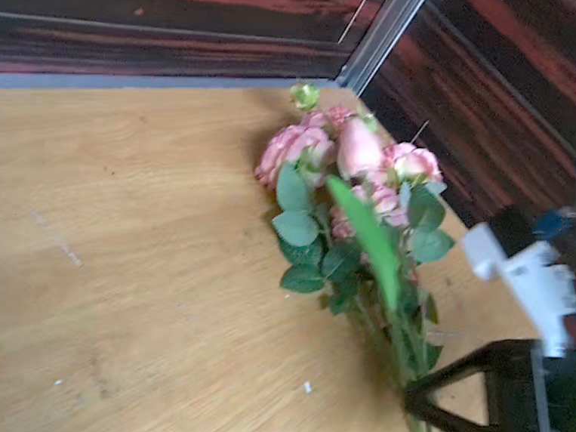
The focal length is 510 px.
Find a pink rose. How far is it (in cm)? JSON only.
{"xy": [298, 143], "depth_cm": 47.5}
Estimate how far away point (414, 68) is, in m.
0.727
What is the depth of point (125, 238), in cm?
37.3
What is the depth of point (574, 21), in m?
0.589
